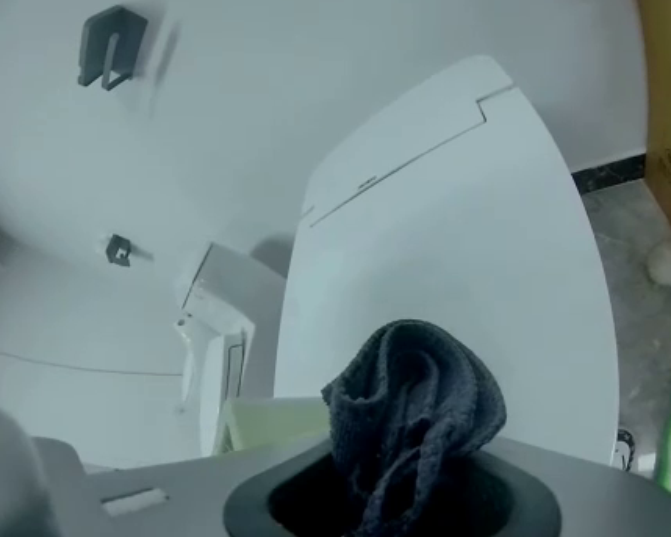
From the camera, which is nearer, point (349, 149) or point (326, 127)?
point (349, 149)

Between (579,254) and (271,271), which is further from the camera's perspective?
(271,271)

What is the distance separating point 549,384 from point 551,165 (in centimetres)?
15.9

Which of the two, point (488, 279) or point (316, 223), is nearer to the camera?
point (488, 279)

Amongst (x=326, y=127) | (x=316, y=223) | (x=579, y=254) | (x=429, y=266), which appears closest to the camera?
(x=579, y=254)

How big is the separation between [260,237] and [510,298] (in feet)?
3.237

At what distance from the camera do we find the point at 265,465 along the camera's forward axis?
0.060 metres

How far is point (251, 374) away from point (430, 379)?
0.791 metres

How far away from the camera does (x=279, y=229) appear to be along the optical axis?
0.931 metres

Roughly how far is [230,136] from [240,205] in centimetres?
27.7

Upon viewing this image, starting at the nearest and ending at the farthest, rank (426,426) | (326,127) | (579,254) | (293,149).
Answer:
1. (426,426)
2. (579,254)
3. (326,127)
4. (293,149)

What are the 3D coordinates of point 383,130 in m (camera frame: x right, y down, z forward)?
(0.068, -0.224, 0.358)

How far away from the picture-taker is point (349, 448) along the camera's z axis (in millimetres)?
66

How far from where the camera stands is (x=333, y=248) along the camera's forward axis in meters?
0.328

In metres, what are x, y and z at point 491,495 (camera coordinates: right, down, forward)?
(0.043, 0.068, 0.040)

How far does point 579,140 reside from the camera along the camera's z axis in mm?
348

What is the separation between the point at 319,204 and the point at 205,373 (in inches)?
33.52

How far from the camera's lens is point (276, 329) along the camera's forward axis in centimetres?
84.0

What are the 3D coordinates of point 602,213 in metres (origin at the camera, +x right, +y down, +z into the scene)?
(0.701, -0.192, 0.387)

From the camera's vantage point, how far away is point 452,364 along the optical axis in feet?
0.265

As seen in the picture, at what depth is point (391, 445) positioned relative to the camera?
0.066m

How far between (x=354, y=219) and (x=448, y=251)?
160 millimetres

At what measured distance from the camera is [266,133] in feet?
1.933
